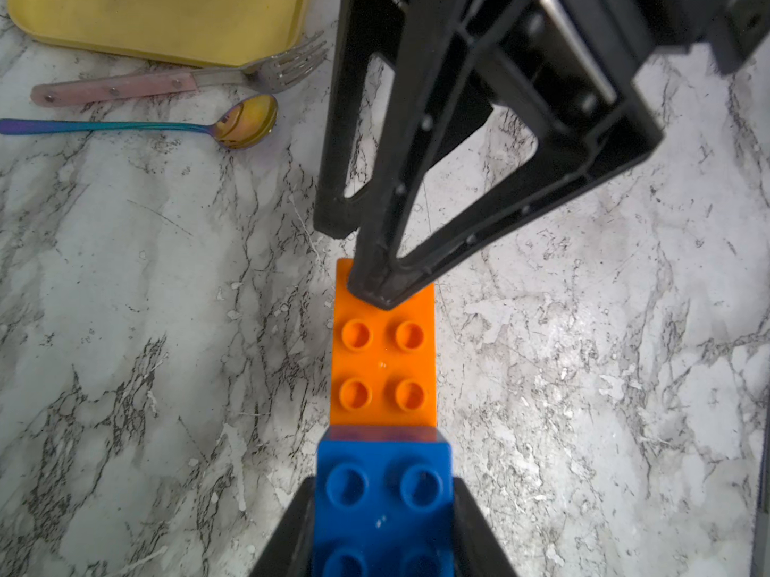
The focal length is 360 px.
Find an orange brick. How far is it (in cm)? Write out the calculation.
Pixel: (384, 344)
Edges: (333, 341), (434, 343)
Apparent size = √((434 − 333)² + (343 − 341)²) = 101 px
True size ≈ 2.9 cm
Depth = focal length × true size ÷ apparent size = 360 × 2.9 ÷ 101 = 10.3 cm
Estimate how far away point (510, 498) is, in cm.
21.1
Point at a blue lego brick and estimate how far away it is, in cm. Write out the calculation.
Pixel: (384, 483)
Edges: (315, 511), (451, 514)
Apparent size = √((451 − 315)² + (514 − 511)²) = 136 px
True size ≈ 2.9 cm
Depth = focal length × true size ÷ apparent size = 360 × 2.9 ÷ 136 = 7.7 cm
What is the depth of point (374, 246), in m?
0.092
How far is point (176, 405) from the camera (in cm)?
21.5
